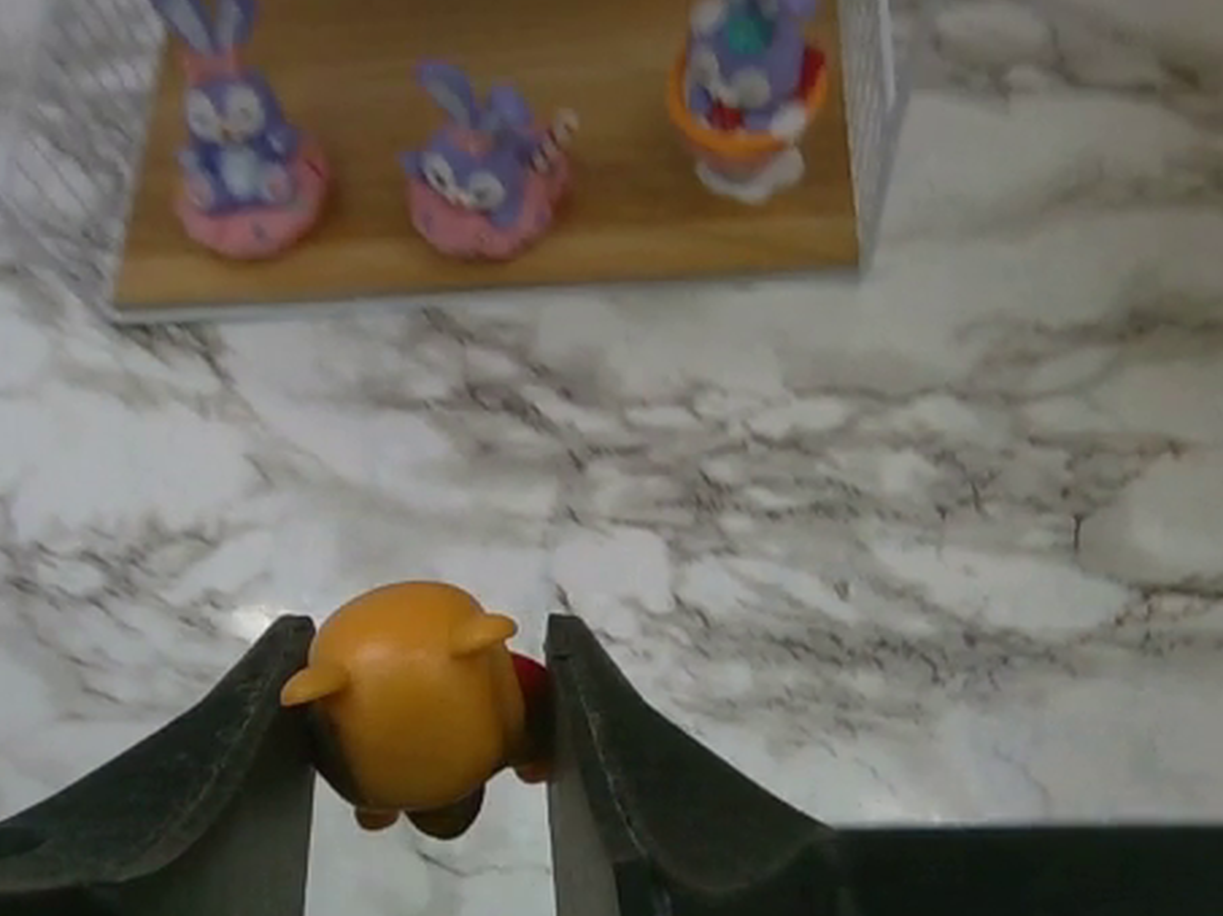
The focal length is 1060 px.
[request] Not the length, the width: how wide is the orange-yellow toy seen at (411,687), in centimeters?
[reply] Approximately 3 cm.
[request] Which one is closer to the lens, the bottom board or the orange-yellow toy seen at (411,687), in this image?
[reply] The closer one is the orange-yellow toy.
